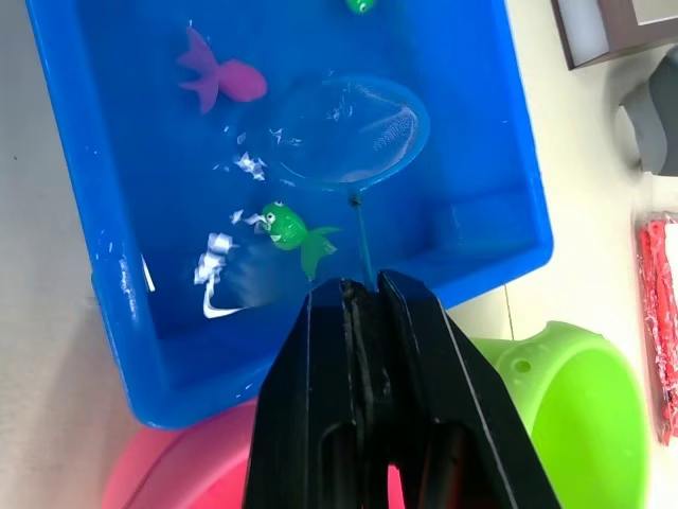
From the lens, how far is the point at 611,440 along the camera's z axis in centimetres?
22.6

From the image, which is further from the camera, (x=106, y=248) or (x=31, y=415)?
(x=31, y=415)

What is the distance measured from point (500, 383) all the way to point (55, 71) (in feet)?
0.397

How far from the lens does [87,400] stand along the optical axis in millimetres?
159

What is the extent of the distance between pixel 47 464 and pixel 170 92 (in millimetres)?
151

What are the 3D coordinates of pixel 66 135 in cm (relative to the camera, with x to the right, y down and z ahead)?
(-6.8, -2.9, 10.2)

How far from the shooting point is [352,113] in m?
0.201

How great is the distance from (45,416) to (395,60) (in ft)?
0.766

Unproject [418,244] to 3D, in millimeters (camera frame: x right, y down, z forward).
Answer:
(46, -4, 242)

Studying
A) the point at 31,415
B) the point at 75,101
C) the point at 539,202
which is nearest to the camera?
the point at 75,101

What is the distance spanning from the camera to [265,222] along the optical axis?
187 millimetres

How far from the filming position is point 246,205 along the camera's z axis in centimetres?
18.7

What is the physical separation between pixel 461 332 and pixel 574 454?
223 mm

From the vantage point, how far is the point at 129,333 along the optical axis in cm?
10.8

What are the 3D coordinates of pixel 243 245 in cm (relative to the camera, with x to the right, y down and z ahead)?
(-4.3, -0.3, 18.6)

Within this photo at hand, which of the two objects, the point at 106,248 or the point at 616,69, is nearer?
the point at 106,248

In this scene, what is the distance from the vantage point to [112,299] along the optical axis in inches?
4.17

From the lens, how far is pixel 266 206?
0.619 ft

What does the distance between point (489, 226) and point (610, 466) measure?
14.6 centimetres

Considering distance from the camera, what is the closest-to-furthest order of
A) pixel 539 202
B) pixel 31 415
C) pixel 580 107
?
1. pixel 31 415
2. pixel 539 202
3. pixel 580 107

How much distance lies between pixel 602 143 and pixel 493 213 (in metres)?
0.214

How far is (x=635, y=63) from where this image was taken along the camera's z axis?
0.389 m

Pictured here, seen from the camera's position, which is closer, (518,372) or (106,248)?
(106,248)
